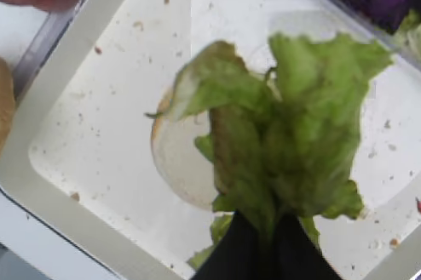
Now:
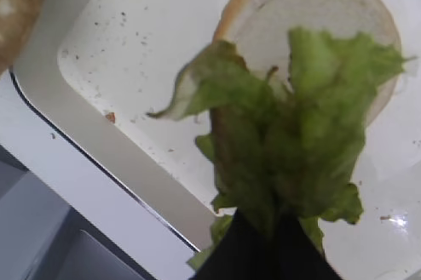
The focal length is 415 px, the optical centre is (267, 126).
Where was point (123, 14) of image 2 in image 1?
[80, 115]
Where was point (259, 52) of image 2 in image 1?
[189, 135]
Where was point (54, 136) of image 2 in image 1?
[29, 218]
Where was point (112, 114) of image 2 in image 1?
[76, 194]
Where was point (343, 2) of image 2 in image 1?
hidden
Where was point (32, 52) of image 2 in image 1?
[7, 153]
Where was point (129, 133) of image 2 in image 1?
[93, 208]
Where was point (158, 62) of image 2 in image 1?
[112, 149]
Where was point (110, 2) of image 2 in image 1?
[68, 106]
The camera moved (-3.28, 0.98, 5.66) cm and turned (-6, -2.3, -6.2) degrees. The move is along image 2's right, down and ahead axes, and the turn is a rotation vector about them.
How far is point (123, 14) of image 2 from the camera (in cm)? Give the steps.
Match in image 1: (80, 115)
Lens distortion: small
Corrected for the turn = (80, 115) rotated by (6, 2.3, 6.2) degrees = (102, 53)
Disparity in y = 53 − 14 = 39 px
Pixels from centre = 53 − 126 = -73 px
Depth = (focal length × move down − pixels from centre × move ahead) / disparity = (415 × 0.98 − (-73) × 5.66) / 39 = (406.7 − (-413.18)) / 39 = 819.88 / 39 = 21.0 cm
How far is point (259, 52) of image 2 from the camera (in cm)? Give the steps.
Match in image 1: (189, 135)
Lens distortion: small
Corrected for the turn = (189, 135) rotated by (6, 2.3, 6.2) degrees = (208, 84)
Disparity in x = 208 − 259 = -51 px
Pixels from centre = 208 − 267 = -59 px
Depth = (focal length × move right − pixels from centre × move ahead) / disparity = (415 × (-3.28) − (-59) × 5.66) / (-51) = (-1361.2 − (-333.94)) / (-51) = -1027.26 / (-51) = 20.1 cm
